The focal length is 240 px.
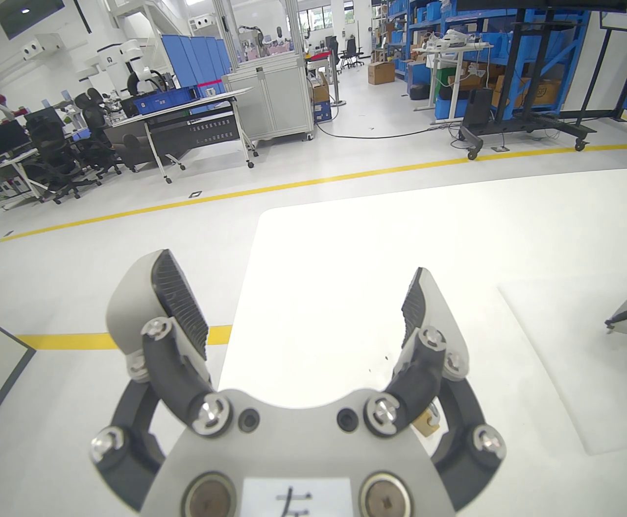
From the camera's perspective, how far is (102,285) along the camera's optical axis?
5.304ft

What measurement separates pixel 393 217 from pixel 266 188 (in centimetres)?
188.1

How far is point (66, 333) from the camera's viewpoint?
1.36m

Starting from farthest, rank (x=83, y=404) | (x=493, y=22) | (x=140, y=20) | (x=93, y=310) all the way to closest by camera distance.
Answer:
(x=140, y=20)
(x=493, y=22)
(x=93, y=310)
(x=83, y=404)

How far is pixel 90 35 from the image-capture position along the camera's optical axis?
4.64m

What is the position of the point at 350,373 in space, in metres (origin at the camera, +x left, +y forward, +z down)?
(-0.054, 0.273, 0.135)

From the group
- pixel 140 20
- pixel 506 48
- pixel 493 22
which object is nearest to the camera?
pixel 506 48

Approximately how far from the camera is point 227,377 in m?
0.29

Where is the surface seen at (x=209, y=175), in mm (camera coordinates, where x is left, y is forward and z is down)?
(1078, 2631, -941)

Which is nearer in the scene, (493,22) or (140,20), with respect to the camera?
(493,22)

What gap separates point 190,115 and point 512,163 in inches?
118.72

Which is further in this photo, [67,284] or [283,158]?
[283,158]

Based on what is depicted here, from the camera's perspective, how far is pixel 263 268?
1.369ft

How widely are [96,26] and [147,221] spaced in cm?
640.7

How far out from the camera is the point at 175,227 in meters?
1.96

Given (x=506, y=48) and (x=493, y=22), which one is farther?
(x=493, y=22)

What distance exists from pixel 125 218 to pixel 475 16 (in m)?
4.10

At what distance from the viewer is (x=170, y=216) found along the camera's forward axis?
210.8cm

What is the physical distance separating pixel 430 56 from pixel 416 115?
2.763 feet

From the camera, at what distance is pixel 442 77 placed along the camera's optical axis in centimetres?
288.7

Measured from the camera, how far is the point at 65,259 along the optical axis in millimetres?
1958

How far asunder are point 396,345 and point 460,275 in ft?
0.50

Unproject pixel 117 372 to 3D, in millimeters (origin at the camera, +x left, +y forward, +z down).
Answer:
(940, 1122, 575)
